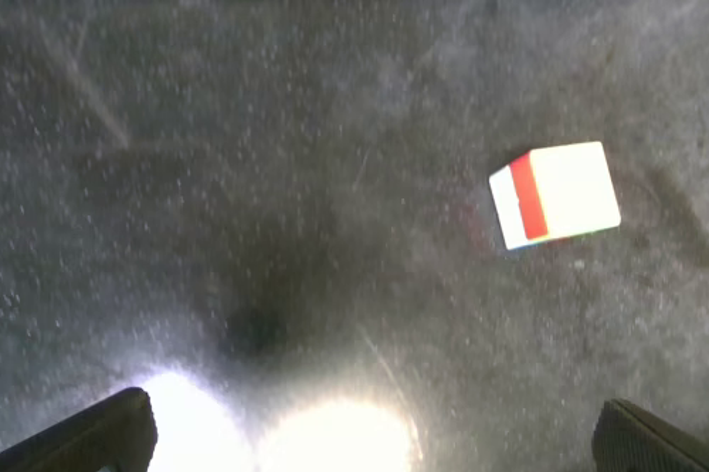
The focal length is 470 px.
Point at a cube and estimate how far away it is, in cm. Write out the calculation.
Pixel: (556, 194)
Opposite edges: (543, 148), (563, 236)
Apparent size = sqrt((563 - 543)^2 + (236 - 148)^2) = 90 px
True size ≈ 5.3 cm
Depth = focal length * true size / apparent size = 470 * 5.3 / 90 = 27.7 cm
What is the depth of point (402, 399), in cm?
27.6
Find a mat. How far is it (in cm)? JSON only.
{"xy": [278, 170], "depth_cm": 27.9}
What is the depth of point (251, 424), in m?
0.255
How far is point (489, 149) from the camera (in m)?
0.314
